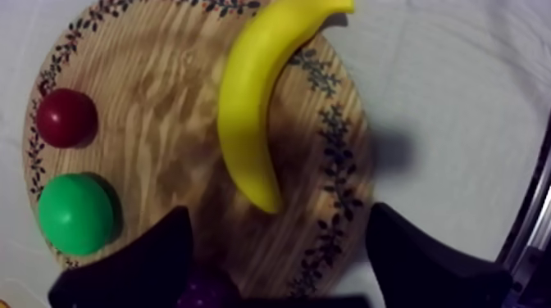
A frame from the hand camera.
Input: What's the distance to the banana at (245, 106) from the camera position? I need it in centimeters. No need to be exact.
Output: 20 centimeters.
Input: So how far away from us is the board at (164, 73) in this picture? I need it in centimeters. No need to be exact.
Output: 24 centimeters.
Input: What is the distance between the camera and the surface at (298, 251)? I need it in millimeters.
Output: 239 millimeters.
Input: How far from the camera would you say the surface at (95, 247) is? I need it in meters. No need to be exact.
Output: 0.22 meters.
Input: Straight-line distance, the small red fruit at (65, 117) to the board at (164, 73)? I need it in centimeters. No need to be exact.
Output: 9 centimeters.
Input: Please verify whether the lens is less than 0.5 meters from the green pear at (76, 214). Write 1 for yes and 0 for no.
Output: 1
